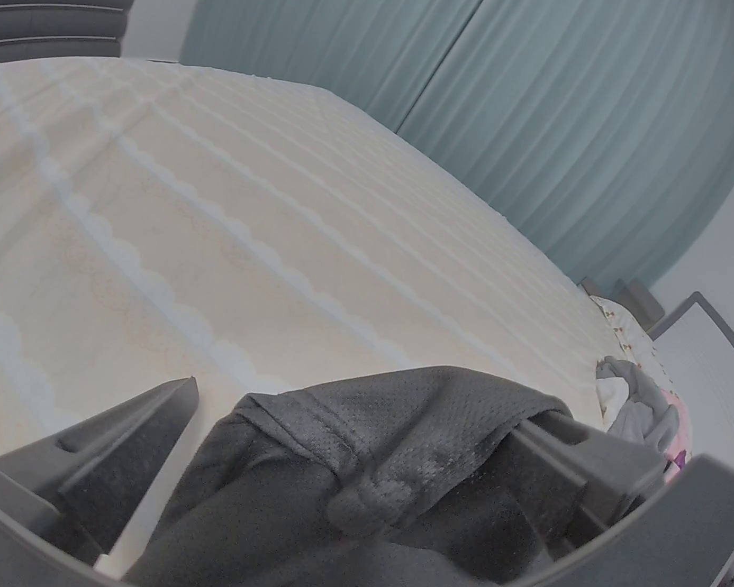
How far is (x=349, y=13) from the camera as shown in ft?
3.011

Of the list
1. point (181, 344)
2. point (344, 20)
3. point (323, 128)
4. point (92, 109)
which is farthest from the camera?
point (344, 20)

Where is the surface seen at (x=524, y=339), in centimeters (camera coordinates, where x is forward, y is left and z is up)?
(34.9, -20.9, -6.5)

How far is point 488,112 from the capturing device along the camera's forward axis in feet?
3.475

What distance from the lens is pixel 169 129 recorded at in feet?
0.661

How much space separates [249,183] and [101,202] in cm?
12.9

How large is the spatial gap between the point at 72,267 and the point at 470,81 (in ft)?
4.773

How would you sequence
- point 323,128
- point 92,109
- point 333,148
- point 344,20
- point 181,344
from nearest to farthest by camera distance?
point 181,344, point 92,109, point 333,148, point 323,128, point 344,20

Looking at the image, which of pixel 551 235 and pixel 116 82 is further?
pixel 551 235

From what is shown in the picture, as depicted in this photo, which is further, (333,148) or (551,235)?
(551,235)

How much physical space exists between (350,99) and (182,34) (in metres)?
1.357

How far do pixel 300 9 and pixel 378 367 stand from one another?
172.3 centimetres

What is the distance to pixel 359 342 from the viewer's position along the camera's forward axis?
0.606 feet

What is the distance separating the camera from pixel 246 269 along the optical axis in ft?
0.539

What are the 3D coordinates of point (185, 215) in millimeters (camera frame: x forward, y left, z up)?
(158, 124, 51)

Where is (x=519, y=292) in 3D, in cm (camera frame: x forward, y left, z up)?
(46.8, -27.2, -0.5)

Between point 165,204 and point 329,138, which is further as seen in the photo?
point 329,138

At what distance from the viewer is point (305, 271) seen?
196 mm

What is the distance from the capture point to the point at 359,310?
0.203m

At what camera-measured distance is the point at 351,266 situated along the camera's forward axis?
0.758 ft

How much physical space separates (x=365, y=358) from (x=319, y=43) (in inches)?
62.13

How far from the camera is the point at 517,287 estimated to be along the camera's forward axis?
0.479 m

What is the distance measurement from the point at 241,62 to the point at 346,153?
1.501 meters
